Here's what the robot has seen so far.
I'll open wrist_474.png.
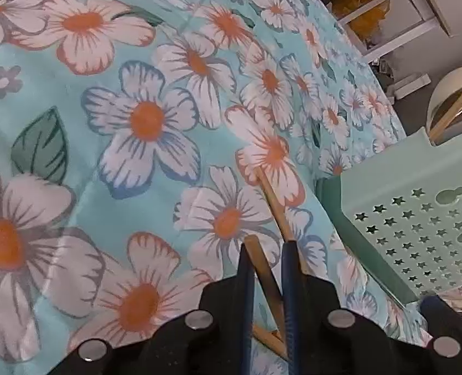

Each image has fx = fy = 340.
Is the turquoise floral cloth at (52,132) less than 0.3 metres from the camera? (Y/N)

Y

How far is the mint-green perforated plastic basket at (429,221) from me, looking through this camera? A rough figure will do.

0.23 metres

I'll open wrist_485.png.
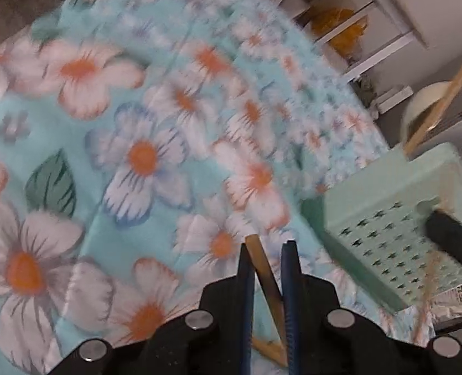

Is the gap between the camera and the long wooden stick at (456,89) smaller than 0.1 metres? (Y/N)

N

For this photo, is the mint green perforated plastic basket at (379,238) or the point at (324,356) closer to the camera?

the point at (324,356)

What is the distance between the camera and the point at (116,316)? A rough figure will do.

0.13 metres

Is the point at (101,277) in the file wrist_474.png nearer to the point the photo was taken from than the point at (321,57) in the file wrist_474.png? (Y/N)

Y

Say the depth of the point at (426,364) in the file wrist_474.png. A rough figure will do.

0.06 metres

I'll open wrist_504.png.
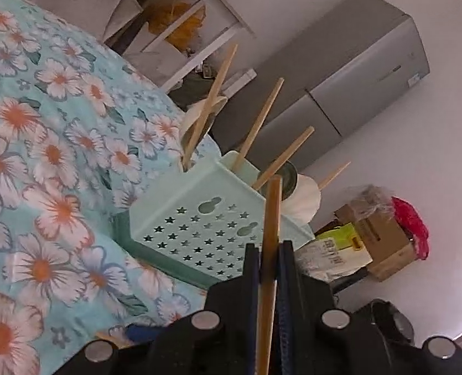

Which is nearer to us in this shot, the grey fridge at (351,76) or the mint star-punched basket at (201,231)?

the mint star-punched basket

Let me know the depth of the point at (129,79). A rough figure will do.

0.51 metres

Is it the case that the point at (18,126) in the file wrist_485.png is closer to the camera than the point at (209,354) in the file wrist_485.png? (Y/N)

N

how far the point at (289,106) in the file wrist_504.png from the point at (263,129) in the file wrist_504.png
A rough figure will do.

0.23 metres

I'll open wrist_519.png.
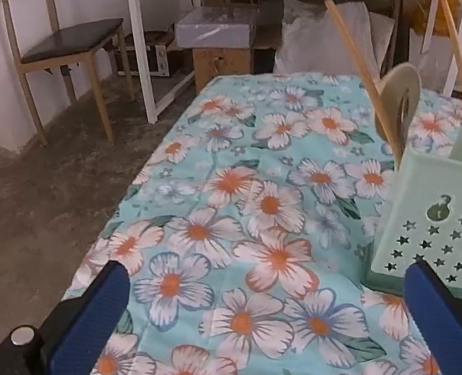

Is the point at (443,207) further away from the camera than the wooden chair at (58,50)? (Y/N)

N

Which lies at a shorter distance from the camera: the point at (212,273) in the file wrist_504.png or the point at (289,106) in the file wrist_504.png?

the point at (212,273) in the file wrist_504.png

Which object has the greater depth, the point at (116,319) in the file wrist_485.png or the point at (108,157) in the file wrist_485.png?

the point at (108,157) in the file wrist_485.png

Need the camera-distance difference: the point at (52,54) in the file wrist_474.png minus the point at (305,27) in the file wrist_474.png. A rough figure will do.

-0.22 metres

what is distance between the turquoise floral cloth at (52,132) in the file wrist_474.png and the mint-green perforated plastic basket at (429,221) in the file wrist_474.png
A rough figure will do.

0.25 metres

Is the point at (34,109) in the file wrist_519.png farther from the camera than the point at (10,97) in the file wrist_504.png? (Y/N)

Y

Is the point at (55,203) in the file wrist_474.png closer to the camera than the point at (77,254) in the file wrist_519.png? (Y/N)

Y

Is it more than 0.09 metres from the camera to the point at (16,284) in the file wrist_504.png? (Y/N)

Y

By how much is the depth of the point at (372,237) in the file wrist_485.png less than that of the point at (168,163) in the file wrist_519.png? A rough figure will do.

0.13 metres

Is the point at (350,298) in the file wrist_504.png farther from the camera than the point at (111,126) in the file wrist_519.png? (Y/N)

Y

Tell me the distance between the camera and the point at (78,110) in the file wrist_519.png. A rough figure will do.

1.52 metres

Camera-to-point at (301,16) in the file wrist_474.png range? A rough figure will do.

0.35 metres

